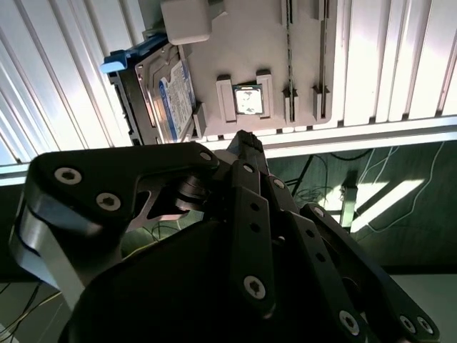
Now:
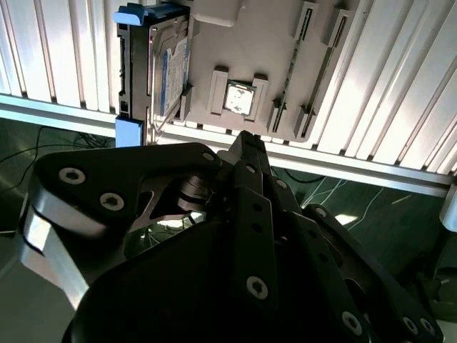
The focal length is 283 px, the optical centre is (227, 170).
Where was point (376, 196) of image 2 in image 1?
[438, 153]
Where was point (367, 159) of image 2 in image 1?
[402, 119]
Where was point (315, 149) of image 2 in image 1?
[342, 125]
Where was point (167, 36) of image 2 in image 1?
[157, 68]
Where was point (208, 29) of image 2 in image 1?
[199, 46]
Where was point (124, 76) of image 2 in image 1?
[128, 117]
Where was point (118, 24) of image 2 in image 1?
[108, 74]
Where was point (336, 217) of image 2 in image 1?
[399, 186]
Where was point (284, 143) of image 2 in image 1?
[308, 129]
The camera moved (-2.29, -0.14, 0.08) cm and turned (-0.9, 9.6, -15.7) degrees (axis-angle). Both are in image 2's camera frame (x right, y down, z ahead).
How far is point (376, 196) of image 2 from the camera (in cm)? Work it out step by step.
Same point in image 1: (438, 153)
Lens distortion: small
Without the rotation = (438, 153) rotated by (0.9, -9.6, 15.7) degrees = (370, 196)
Parallax in x = 370 − 376 = -6 px, too small to triangulate
Depth ≈ 145.6 cm
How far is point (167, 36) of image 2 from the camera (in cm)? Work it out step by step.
Same point in image 1: (157, 68)
Lens distortion: small
Without the rotation = (157, 68) rotated by (0.9, -9.6, 15.7) degrees = (137, 35)
Parallax in x = 137 − 167 = -30 px
Pixels from centre = 137 − 227 = -90 px
Depth = (focal length × move right − pixels from centre × move ahead) ÷ parallax = (283 × (-2.29) − (-90) × 0.08) ÷ (-30) = (-648.07 − (-7.2)) ÷ (-30) = -640.87 ÷ (-30) = 21.4 cm
